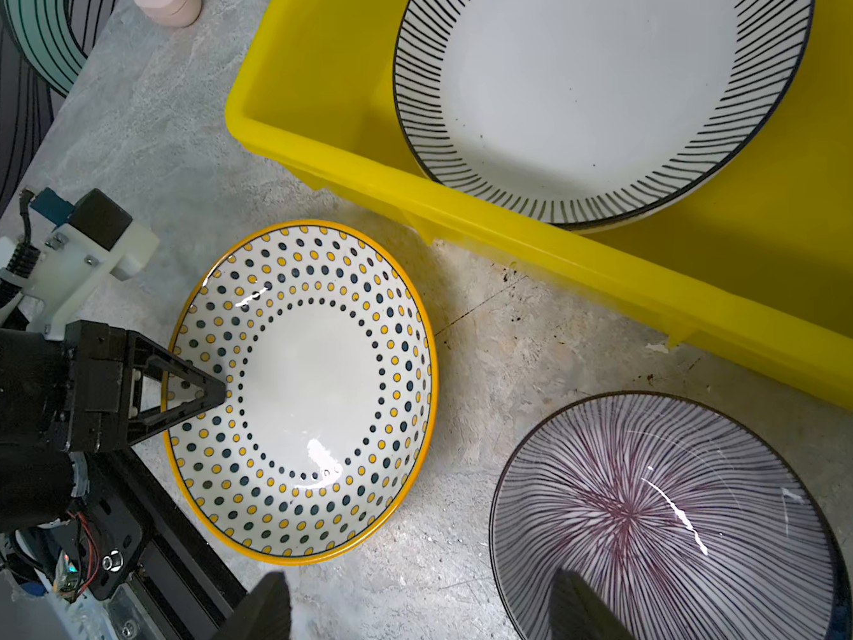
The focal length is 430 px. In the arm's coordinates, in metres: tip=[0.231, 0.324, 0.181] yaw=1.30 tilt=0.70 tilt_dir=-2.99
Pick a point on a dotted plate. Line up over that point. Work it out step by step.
Dotted plate: at (305, 320)
Spot straight below the gripper: (482, 517)
Offset right in the image ~ -0.138 m
Offset up in the image ~ 0.105 m
Image right, in the arm's axes = (cos(yaw), sin(yaw)) = (cos(1.30), sin(1.30)) = (0.267, 0.964)
Image up, in the arm's axes = (-sin(yaw), cos(yaw)) = (-0.964, 0.267)
Move = offset right * image right + offset up * image up = -0.138 * (0.267, 0.964) + 0.105 * (-0.964, 0.267) = (-0.138, -0.105) m
Target = tip + move = (0.231, 0.324) + (-0.138, -0.105) = (0.093, 0.219) m
Length of the move = sqrt((-0.138)**2 + (-0.105)**2) = 0.173 m
Lined up already (within 0.02 m)? 0.173 >= 0.02, so no
